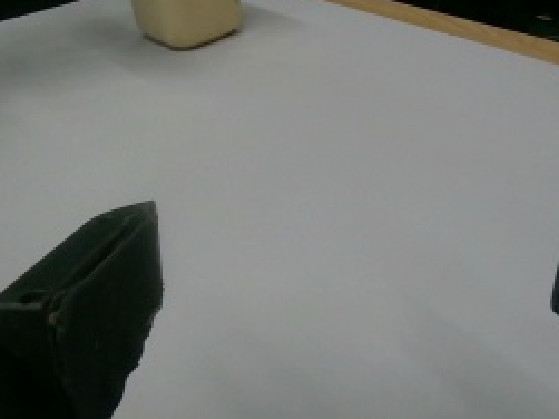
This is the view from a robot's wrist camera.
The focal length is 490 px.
pixel column 266, row 317 z-depth:
0.21 m
range to pixel column 85, row 152:
0.33 m
more distant of pixel column 348, row 172 / pixel column 477, row 237:
pixel column 348, row 172
farther from lens, pixel column 266, row 34 or pixel column 34, row 319:
pixel column 266, row 34
pixel column 546, row 391 z distance from camera:
0.18 m
3D dist pixel column 477, row 237 to pixel column 85, row 152:
0.25 m
